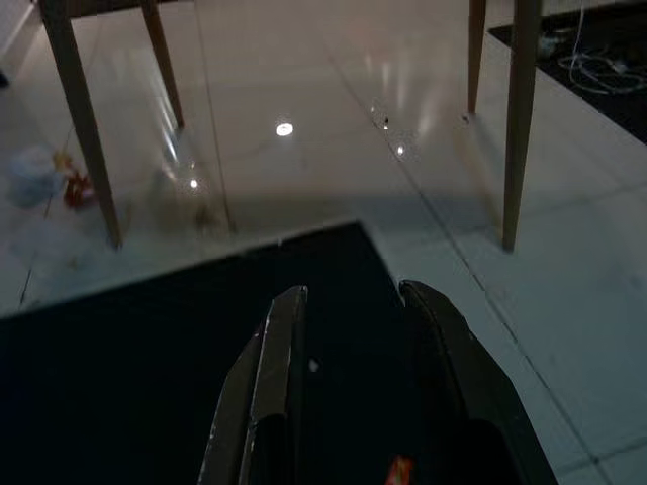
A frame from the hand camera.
What's the camera depth reading for point [242, 246]? about 108.1 centimetres
Which object lies further away from the lens, point [49, 305] or point [34, 184]? point [34, 184]
Which is further into the scene, point [582, 268] or point [65, 233]? point [65, 233]
Tell me if point [481, 260] is farther away than point [553, 443]. (Y/N) Y
Estimate the distance that separates point [582, 268] and point [481, 260]. about 22.8 centimetres
